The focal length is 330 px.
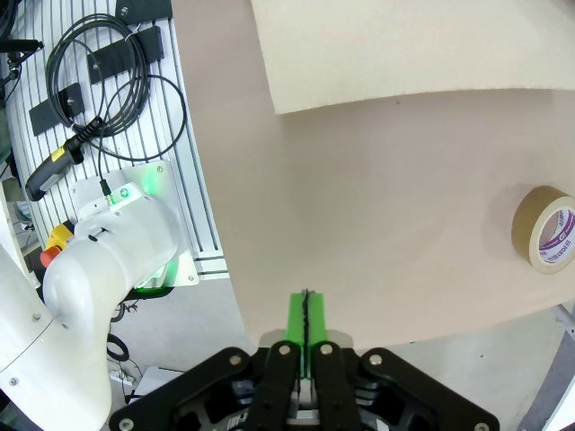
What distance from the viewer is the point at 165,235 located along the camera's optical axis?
51.7cm

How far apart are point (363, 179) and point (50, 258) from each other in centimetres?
58.0

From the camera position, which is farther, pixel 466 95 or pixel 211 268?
pixel 211 268

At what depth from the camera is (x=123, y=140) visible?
20.00 inches

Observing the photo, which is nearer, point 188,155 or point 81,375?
point 81,375

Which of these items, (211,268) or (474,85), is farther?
(211,268)

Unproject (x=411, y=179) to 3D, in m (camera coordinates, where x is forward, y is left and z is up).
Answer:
(0.352, -0.144, 0.052)

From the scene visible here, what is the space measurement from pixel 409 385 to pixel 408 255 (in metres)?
0.323

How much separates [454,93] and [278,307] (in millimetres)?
352

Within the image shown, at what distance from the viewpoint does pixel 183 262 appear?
574 millimetres

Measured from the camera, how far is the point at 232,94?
334mm

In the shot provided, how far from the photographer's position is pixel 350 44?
0.211 metres

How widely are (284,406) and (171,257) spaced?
0.517 m

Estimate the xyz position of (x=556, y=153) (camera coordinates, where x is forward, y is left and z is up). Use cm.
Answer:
(31.6, -36.4, 9.6)

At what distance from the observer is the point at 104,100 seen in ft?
1.575

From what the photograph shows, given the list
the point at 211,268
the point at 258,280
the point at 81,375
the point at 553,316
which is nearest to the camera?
the point at 81,375

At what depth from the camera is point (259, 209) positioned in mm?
381

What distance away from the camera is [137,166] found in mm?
520

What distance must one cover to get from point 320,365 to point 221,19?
0.354 metres

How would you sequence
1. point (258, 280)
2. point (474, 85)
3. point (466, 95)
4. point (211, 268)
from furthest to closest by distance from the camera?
point (211, 268) → point (258, 280) → point (466, 95) → point (474, 85)

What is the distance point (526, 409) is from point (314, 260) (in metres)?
2.751

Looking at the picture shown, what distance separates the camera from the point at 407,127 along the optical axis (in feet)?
1.086

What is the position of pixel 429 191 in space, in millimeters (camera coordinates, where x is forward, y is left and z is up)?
(355, -169, 39)
